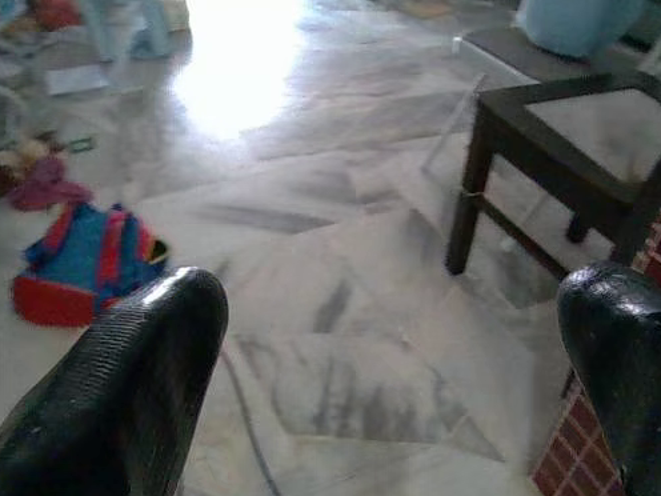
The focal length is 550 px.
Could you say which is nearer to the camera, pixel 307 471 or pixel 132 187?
pixel 307 471

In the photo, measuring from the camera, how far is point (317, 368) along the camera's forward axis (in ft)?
3.296

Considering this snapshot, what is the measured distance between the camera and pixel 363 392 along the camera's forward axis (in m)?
0.964

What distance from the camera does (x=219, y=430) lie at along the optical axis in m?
0.918

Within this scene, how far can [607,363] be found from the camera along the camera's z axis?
0.082 metres

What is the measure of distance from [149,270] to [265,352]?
323 mm

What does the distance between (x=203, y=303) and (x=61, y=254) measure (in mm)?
1227

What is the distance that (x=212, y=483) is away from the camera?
2.793 feet

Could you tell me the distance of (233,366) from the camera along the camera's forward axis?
1.011m

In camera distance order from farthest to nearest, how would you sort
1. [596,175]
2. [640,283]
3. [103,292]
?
[103,292]
[596,175]
[640,283]

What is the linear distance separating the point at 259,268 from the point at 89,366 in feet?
3.748

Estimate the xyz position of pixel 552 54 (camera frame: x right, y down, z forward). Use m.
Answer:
(0.485, -0.424, 1.173)

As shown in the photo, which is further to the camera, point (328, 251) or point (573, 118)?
point (328, 251)

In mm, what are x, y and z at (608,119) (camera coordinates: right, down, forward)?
(472, -219, 904)

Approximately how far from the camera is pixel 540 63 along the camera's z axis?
3.718ft

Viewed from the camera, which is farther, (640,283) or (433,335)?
(433,335)

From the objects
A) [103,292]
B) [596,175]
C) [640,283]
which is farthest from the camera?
[103,292]

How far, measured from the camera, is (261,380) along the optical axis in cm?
98.7

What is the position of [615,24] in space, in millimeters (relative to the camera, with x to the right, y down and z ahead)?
(595, -467, 1116)

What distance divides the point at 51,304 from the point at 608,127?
105.9 centimetres

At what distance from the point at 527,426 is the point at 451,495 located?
188 millimetres

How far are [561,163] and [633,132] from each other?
0.574 feet

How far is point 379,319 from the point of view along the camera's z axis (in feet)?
3.568
